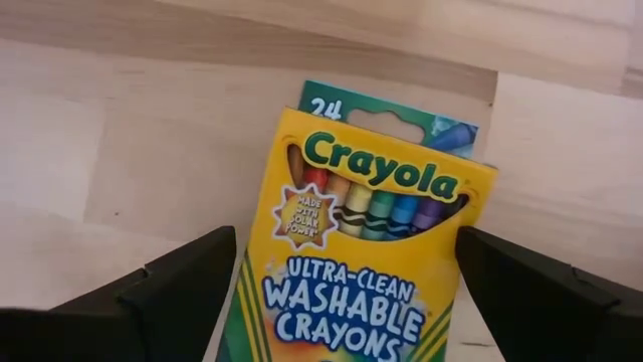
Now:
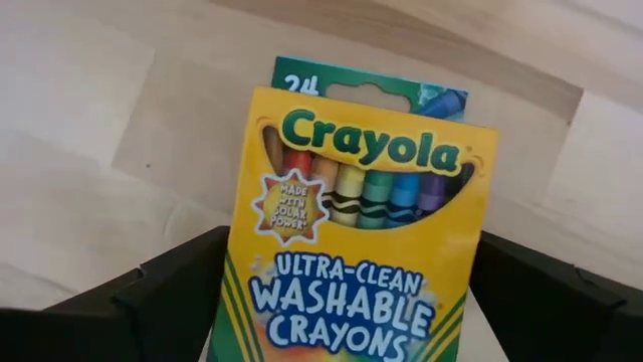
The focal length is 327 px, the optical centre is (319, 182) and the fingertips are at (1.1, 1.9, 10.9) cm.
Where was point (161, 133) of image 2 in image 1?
[127, 183]
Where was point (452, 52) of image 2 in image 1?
[373, 61]
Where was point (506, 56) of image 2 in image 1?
[423, 56]
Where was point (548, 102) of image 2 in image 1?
[466, 89]
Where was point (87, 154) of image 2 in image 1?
[54, 210]
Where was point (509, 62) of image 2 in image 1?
[425, 61]
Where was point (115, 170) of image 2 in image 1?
[87, 221]
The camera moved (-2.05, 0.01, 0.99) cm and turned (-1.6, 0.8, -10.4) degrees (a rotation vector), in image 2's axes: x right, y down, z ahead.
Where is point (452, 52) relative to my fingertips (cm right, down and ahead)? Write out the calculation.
In image 1: (373, 61)
Lens distortion: small
With the camera's turn undone = (373, 61) rotated by (1.6, -0.8, 10.4) degrees = (391, 62)
Disparity in x = 391 - 452 = -61 px
Pixels from centre = 391 - 319 = 72 px
Depth = (focal length * move right - pixels from centre * move ahead) / disparity = (327 * (-2.05) - 72 * 0.99) / (-61) = (-670.35 - 71.28) / (-61) = -741.63 / (-61) = 12.2 cm
Right of the camera = (x - centre x) * depth / focal length = (452 - 319) * 12.2 / 327 = 5.0 cm
Down from the camera = (y - centre y) * depth / focal length = (52 - 182) * 12.2 / 327 = -4.9 cm
Offset = (right, down, depth) - fingertips = (5.0, -4.9, 12.2) - (1.1, 1.9, 10.9) = (3.9, -6.8, 1.3) cm
If I closed now, would that point be between the fingertips? no
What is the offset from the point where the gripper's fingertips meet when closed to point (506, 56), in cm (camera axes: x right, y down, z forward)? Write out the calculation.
In image 1: (423, 56)
Lens distortion: small
With the camera's turn undone = (423, 56) rotated by (1.6, -0.8, 10.4) degrees = (441, 67)
Disparity in x = 441 - 506 = -65 px
Pixels from centre = 441 - 319 = 122 px
Depth = (focal length * move right - pixels from centre * move ahead) / disparity = (327 * (-2.05) - 122 * 0.99) / (-65) = (-670.35 - 120.78) / (-65) = -791.13 / (-65) = 12.2 cm
Right of the camera = (x - centre x) * depth / focal length = (506 - 319) * 12.2 / 327 = 7.0 cm
Down from the camera = (y - centre y) * depth / focal length = (56 - 182) * 12.2 / 327 = -4.7 cm
Offset = (right, down, depth) - fingertips = (7.0, -4.7, 12.2) - (1.1, 1.9, 10.9) = (5.9, -6.6, 1.3) cm
If I closed now, would that point be between the fingertips? no
